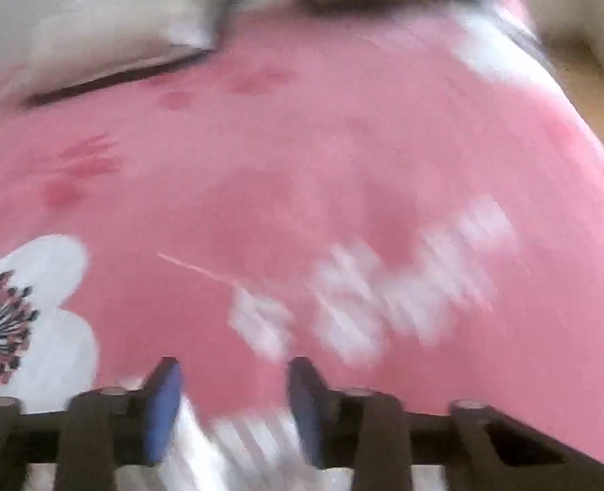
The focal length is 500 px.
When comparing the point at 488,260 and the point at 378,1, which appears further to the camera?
the point at 378,1

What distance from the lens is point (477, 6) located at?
460 mm

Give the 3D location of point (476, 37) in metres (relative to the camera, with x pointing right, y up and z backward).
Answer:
(0.169, 0.193, -0.426)

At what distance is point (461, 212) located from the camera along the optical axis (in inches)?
10.81

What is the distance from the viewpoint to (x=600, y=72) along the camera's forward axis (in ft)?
4.040

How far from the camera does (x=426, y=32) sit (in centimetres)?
45.4

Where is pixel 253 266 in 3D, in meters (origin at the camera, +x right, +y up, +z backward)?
(-0.028, -0.012, -0.284)

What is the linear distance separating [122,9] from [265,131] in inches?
11.91

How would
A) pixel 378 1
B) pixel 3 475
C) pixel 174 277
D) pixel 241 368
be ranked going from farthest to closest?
pixel 378 1
pixel 174 277
pixel 241 368
pixel 3 475

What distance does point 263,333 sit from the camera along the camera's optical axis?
24.7 cm

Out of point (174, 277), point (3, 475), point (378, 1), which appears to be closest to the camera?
point (3, 475)

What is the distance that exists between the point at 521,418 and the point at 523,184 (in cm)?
14.6

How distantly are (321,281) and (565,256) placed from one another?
5.16 inches

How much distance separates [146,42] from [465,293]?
1.476 feet

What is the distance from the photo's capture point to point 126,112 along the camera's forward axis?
481 millimetres

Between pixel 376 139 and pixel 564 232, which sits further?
pixel 376 139

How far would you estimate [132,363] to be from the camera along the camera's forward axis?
251 mm

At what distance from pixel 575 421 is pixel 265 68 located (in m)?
0.412

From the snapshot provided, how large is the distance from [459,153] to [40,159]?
0.393m

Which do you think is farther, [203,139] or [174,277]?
[203,139]

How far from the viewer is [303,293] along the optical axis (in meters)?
0.260

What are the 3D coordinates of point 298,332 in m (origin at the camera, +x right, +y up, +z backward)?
(-0.001, -0.042, -0.243)

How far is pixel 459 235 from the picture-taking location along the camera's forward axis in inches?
10.34
